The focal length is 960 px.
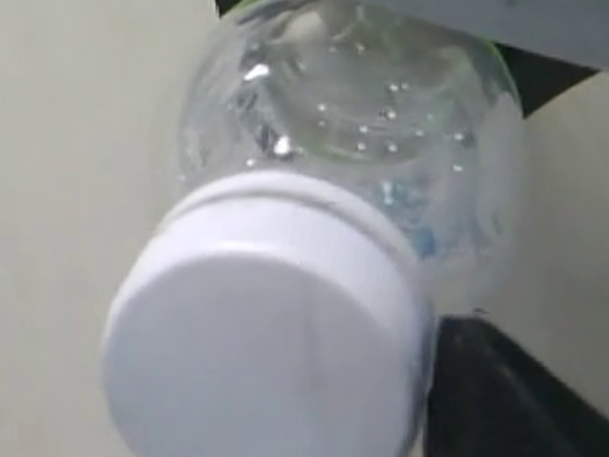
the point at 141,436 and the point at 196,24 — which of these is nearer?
the point at 141,436

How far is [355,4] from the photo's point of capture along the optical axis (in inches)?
6.65

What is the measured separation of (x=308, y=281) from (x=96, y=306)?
0.285 m

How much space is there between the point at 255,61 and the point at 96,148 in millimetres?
216

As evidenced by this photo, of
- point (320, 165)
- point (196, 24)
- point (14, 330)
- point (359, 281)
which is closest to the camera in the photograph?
point (359, 281)

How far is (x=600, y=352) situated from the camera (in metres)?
0.337

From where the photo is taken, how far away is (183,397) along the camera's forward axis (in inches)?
4.86

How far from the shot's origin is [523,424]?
9.6 cm

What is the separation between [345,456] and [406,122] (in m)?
0.062

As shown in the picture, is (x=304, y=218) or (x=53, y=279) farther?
(x=53, y=279)

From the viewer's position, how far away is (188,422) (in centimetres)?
12.4

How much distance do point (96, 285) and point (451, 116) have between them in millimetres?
248

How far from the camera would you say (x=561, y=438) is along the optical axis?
0.093m

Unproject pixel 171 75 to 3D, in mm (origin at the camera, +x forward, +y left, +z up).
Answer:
(357, 50, 57)

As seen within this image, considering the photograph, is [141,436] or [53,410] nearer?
[141,436]

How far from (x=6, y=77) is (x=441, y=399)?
303mm

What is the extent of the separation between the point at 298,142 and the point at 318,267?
1.88 inches

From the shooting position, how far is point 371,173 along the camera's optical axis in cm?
15.7

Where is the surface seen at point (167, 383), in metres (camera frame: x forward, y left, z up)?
(0.124, 0.017, -0.019)

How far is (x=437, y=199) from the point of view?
0.161 m

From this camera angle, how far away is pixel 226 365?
4.75 inches

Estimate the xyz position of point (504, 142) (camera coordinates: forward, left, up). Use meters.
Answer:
(0.176, -0.035, 0.016)

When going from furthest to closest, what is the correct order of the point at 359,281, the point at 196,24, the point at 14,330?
the point at 14,330, the point at 196,24, the point at 359,281
